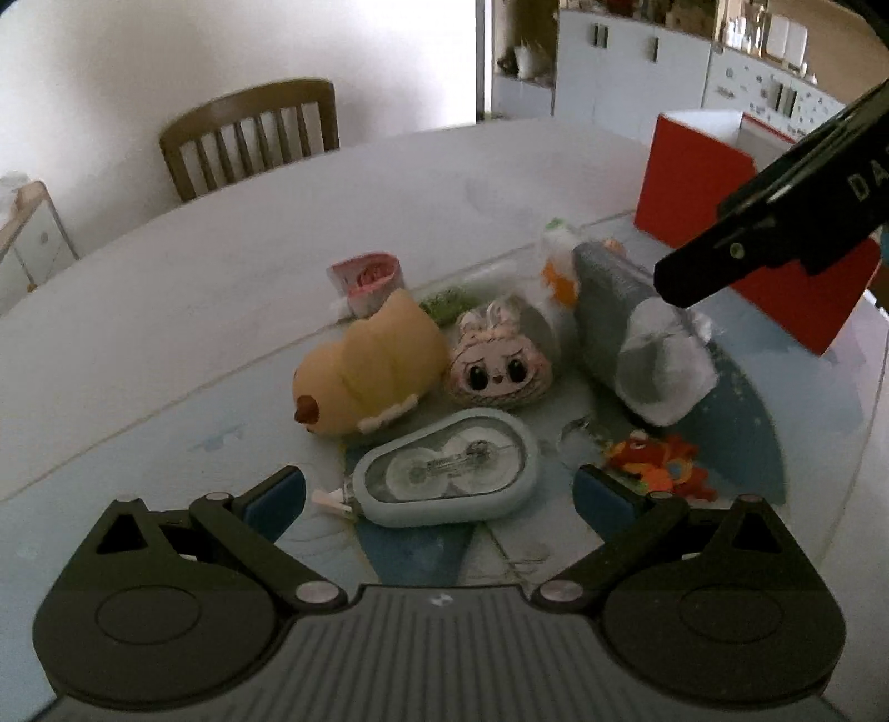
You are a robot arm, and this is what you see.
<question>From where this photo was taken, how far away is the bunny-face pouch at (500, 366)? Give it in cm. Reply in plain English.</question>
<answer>The bunny-face pouch at (500, 366) appears at a camera distance of 18.6 cm.</answer>
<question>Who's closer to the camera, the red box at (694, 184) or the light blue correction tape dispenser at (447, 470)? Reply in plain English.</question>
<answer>In the comparison between the red box at (694, 184) and the light blue correction tape dispenser at (447, 470), the closer to the camera is the light blue correction tape dispenser.</answer>
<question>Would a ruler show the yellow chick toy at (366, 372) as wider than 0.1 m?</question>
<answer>No</answer>
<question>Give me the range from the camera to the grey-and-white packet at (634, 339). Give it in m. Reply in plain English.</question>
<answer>The grey-and-white packet at (634, 339) appears at a camera distance of 0.159 m.</answer>
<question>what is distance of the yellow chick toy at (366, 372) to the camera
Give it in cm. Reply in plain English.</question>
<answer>The z-distance from the camera to the yellow chick toy at (366, 372) is 16.2 cm.</answer>
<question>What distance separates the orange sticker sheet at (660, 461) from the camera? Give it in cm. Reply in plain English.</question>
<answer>The range from the camera to the orange sticker sheet at (660, 461) is 16.9 cm.</answer>
